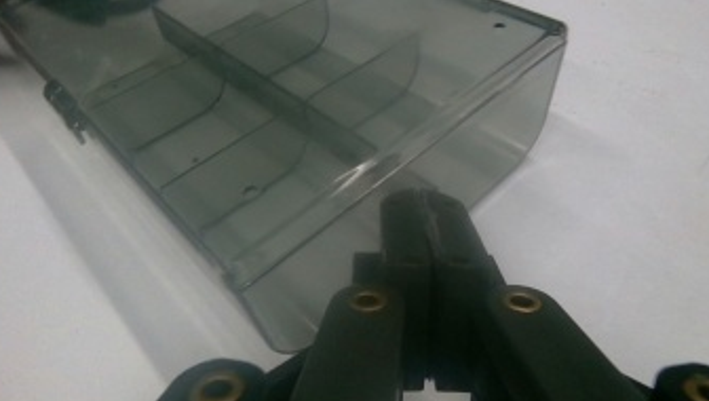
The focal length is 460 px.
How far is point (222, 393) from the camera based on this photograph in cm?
6.0

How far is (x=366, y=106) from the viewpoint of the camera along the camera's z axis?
0.651 feet

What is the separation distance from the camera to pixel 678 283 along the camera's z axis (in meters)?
0.126

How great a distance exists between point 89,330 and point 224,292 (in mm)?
41

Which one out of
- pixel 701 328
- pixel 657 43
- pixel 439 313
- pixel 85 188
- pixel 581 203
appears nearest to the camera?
pixel 439 313

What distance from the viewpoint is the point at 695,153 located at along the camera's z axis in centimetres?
15.9

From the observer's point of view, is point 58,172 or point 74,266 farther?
point 58,172

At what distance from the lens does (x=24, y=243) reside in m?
0.170

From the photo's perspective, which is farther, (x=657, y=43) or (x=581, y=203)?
(x=657, y=43)

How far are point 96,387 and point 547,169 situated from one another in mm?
158

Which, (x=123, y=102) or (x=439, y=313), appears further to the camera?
(x=123, y=102)

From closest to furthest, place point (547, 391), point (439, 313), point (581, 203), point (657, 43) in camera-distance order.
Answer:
point (547, 391) → point (439, 313) → point (581, 203) → point (657, 43)

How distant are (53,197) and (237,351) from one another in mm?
118

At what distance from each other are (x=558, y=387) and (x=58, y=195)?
195mm

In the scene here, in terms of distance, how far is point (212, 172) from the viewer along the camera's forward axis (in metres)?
0.183

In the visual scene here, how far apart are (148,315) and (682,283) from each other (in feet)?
0.522

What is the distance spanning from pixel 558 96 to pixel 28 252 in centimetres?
21.1

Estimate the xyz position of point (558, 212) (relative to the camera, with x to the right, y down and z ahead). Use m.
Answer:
(0.068, 0.004, 0.148)

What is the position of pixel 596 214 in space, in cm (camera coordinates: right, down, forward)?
(8.0, 0.5, 14.6)

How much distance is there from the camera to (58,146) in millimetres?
206

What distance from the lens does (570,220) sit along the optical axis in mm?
146

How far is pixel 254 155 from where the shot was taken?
0.615 feet

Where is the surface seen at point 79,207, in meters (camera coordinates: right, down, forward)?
(-0.104, 0.003, 0.179)
